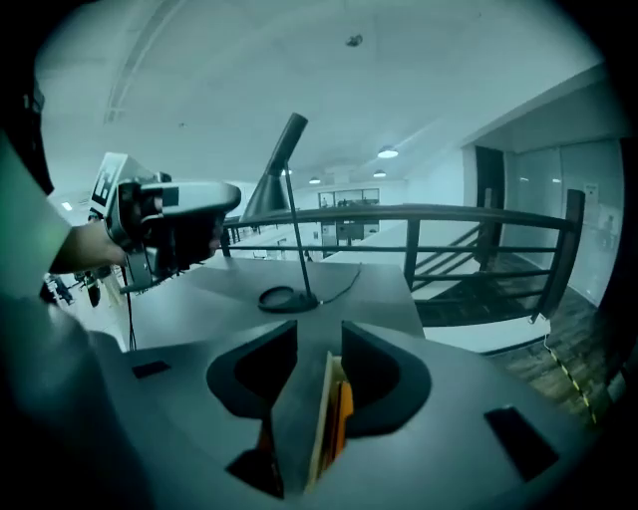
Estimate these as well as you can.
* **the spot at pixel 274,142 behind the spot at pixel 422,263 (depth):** 4.5 feet.
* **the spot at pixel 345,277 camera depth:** 2.0 feet.
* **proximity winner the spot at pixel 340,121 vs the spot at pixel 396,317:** The spot at pixel 396,317.
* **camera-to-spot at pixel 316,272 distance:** 2.2 feet.
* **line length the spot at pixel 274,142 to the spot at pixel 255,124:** 2.8 feet.
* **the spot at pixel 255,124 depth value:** 8.8 feet.
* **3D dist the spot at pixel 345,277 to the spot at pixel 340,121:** 12.9 feet.
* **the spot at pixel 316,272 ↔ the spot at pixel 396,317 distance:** 1.3 feet.
